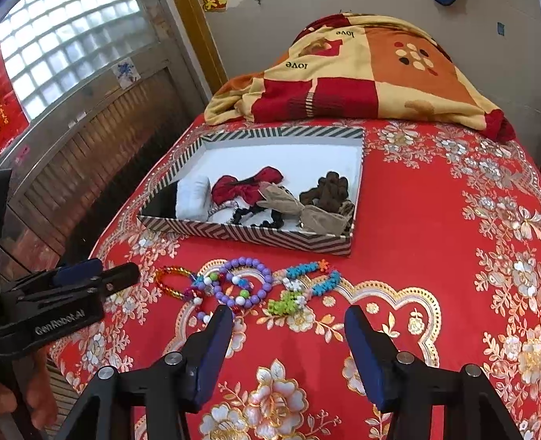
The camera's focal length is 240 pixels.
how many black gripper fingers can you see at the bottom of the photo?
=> there are two black gripper fingers.
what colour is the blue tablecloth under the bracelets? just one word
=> red
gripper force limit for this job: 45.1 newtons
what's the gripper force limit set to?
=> the gripper force limit is 45.1 newtons.
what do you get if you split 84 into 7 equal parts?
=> each part would be 12.
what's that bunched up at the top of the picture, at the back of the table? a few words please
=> a patterned blanket
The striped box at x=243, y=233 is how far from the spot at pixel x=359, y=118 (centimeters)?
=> Approx. 35.3 cm.
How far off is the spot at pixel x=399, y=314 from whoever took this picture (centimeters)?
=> Approx. 19.5 cm.
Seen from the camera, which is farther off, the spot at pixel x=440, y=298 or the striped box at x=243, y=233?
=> The striped box at x=243, y=233.
